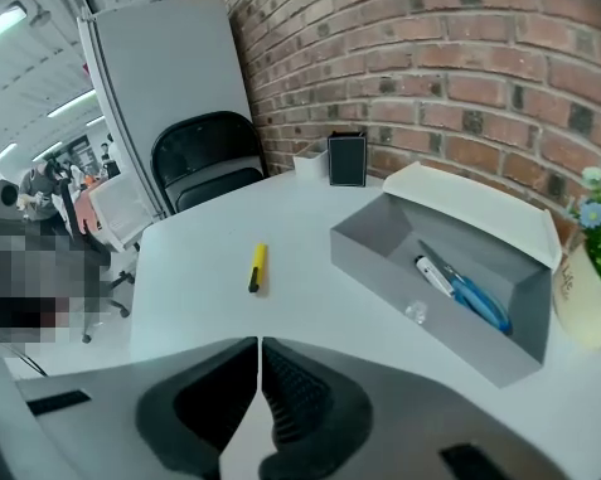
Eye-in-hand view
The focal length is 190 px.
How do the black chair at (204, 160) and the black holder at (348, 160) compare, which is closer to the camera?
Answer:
The black holder.
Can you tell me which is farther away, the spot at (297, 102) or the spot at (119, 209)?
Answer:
The spot at (119, 209).
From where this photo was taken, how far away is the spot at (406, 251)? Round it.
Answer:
About 26 cm.
